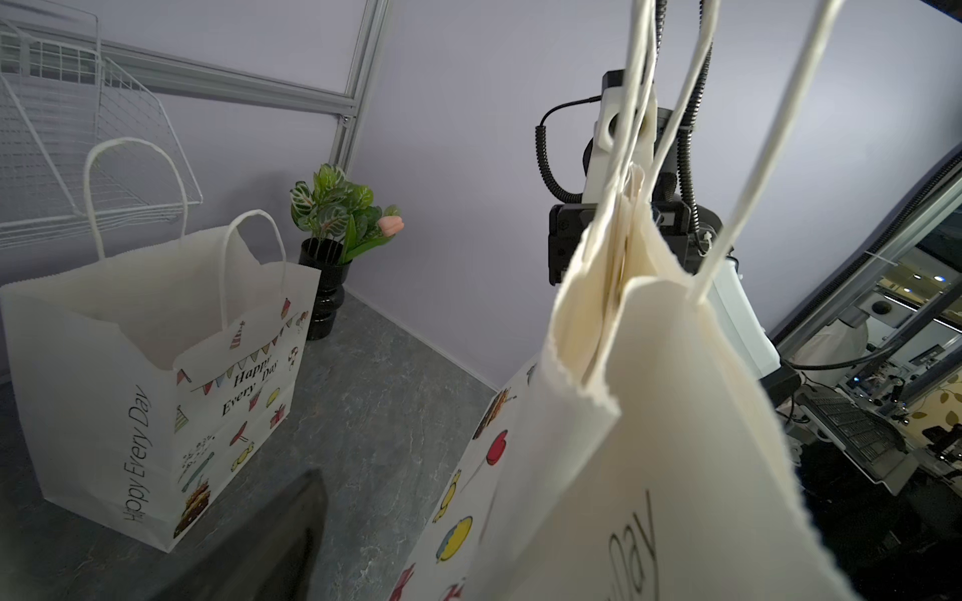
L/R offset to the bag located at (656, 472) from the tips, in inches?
Right by 2 inches

